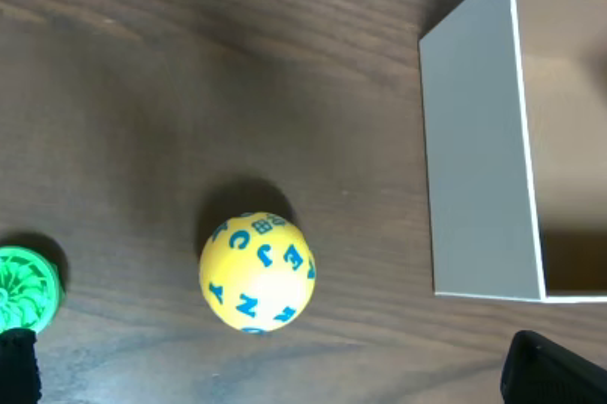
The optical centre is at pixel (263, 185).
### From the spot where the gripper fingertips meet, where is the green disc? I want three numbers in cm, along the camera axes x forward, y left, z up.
(16.0, 13.3, -2.6)

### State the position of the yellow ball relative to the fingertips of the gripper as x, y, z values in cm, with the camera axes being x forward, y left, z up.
(15.7, 0.3, -0.3)

